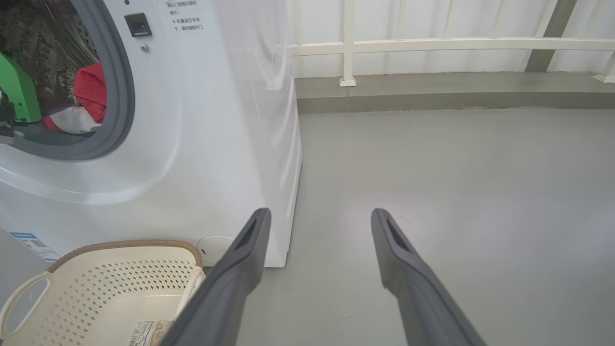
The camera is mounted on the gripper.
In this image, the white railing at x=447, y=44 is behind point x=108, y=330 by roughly 61.9 centimetres.
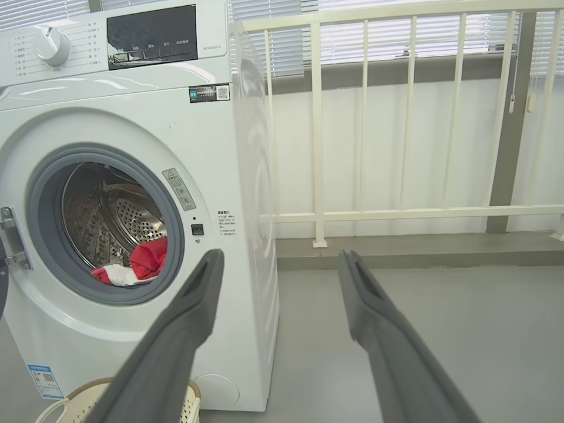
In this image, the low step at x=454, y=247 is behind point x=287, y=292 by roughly 18.4 centimetres.
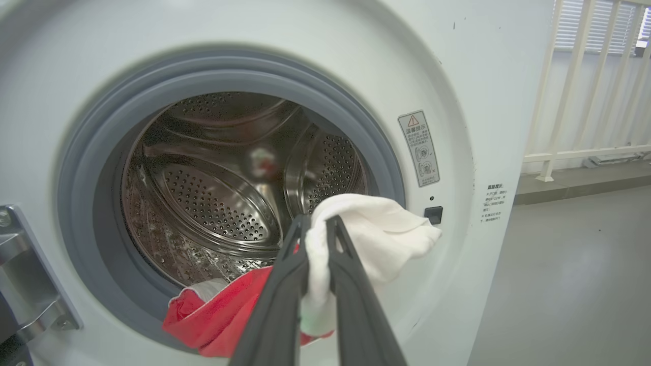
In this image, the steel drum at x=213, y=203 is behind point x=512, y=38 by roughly 39.9 centimetres.
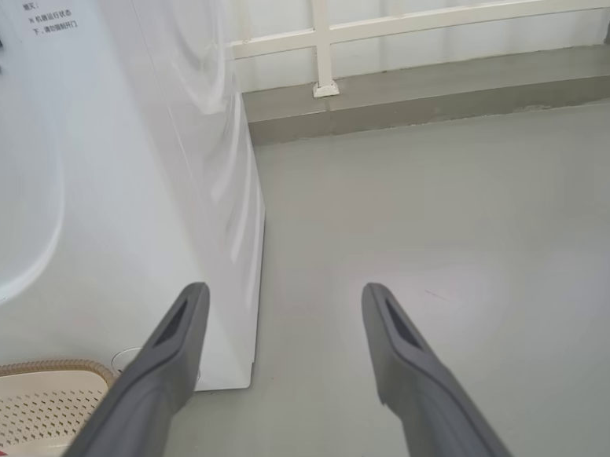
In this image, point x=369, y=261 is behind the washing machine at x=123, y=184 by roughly 41.8 centimetres.
